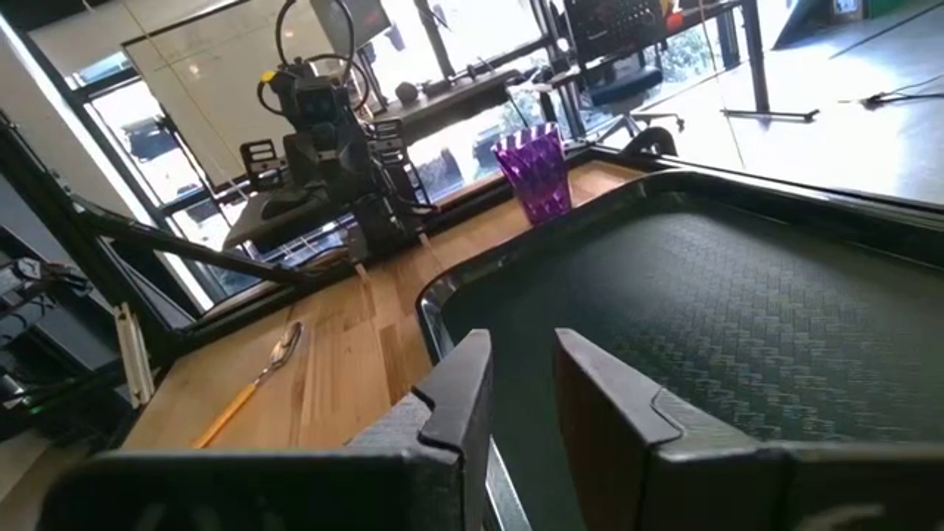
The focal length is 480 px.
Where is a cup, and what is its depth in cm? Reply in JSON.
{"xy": [534, 174], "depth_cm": 59.1}
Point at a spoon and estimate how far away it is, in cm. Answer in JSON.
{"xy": [260, 375], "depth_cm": 56.4}
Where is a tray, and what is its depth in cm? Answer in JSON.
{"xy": [708, 319], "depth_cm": 35.8}
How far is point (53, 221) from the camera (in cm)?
60.5
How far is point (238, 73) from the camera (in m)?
2.699
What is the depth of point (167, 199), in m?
3.133
